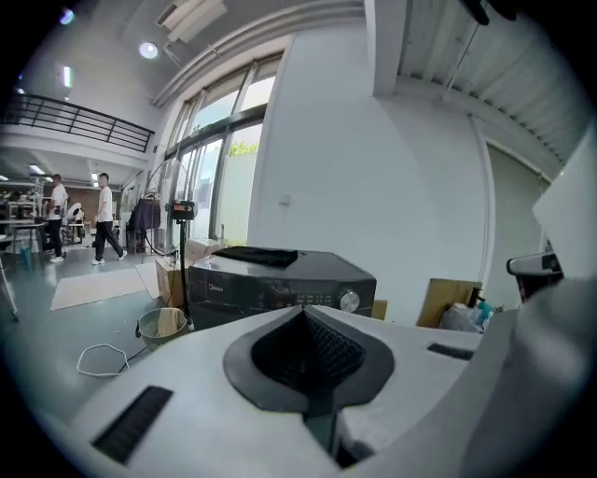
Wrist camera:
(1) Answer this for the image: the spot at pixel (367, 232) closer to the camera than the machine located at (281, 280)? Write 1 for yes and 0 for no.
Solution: 0
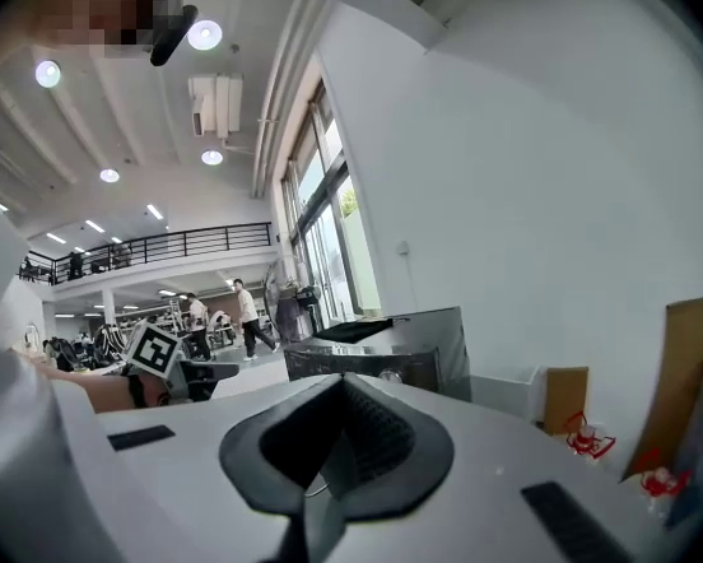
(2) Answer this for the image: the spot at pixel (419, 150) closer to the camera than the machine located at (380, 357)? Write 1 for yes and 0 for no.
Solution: 0
